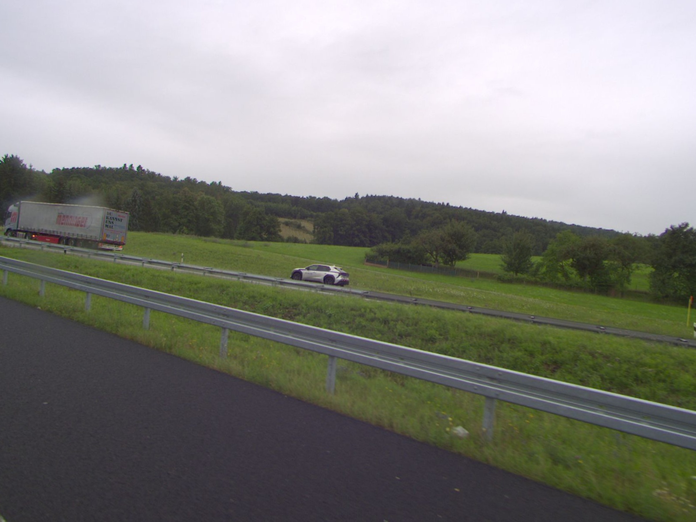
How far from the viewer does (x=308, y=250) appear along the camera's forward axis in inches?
2418

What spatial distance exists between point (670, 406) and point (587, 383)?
1086 millimetres

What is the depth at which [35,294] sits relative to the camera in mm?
9430

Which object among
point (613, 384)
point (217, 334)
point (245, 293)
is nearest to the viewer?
point (613, 384)

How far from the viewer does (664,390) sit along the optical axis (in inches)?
258

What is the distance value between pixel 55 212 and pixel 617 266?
6365 centimetres

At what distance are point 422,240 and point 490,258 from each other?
24.1 metres

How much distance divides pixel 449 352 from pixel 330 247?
62011mm

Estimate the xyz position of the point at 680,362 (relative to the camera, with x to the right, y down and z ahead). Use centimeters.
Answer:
(570, 167, 735)

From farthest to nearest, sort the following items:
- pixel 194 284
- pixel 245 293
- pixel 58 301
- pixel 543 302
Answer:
pixel 543 302 > pixel 194 284 > pixel 245 293 > pixel 58 301

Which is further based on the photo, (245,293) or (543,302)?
(543,302)

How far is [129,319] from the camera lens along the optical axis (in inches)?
316

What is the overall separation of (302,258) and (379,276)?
1072 centimetres

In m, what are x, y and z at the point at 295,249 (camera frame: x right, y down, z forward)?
(-7.42, -1.51, 60.43)

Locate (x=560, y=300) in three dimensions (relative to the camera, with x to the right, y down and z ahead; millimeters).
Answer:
(20756, 3729, 42024)

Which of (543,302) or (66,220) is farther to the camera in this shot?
(66,220)

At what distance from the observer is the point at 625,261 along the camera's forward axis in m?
54.8

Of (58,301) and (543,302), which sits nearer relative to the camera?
(58,301)

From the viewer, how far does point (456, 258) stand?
57.3m

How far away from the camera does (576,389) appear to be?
6.67 meters

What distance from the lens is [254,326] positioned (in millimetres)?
6081

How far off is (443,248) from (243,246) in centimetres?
2658

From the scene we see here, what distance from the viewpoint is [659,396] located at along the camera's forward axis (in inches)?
254
